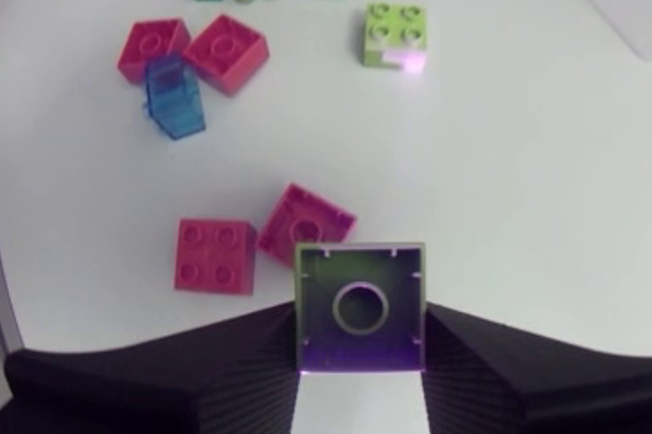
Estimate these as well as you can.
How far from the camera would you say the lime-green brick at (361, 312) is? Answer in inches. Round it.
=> 4
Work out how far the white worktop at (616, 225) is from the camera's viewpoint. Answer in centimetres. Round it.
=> 19
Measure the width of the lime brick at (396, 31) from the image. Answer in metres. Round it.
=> 0.03
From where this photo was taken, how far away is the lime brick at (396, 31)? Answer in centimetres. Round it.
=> 19
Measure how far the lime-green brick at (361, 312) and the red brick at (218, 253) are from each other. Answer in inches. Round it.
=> 4
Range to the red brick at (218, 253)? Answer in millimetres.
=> 163
